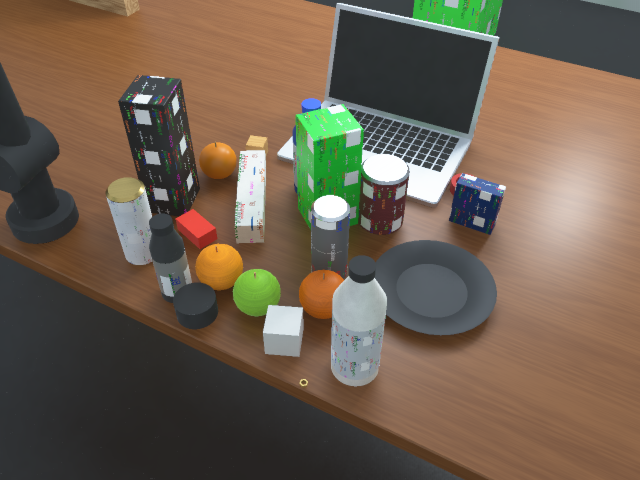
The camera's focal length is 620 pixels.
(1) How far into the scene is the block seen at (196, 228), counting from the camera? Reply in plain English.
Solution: The block seen at (196, 228) is at a depth of 0.957 m.
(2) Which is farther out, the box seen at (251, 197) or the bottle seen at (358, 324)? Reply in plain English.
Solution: Between the box seen at (251, 197) and the bottle seen at (358, 324), the object deeper in the scene is the box.
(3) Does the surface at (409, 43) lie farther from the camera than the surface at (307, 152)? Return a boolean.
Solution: True
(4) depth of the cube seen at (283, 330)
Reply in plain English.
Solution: From the viewpoint of this photo, the cube seen at (283, 330) is 0.791 m away.
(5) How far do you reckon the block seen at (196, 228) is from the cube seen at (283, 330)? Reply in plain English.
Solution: Measured in 3D, the distance from the block seen at (196, 228) to the cube seen at (283, 330) is 0.258 m.
